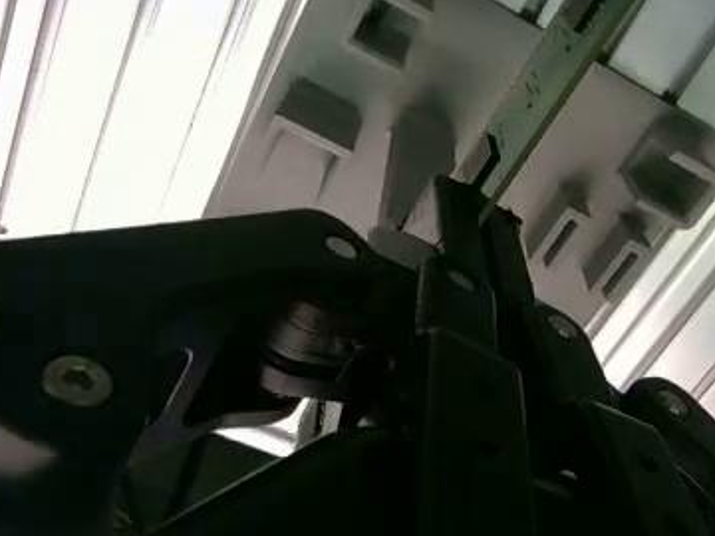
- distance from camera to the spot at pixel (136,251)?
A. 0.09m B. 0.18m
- A. 0.09m
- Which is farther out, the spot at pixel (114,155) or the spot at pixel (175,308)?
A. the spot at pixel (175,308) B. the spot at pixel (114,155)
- B. the spot at pixel (114,155)
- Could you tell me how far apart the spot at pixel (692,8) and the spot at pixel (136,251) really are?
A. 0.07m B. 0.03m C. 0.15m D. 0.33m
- D. 0.33m
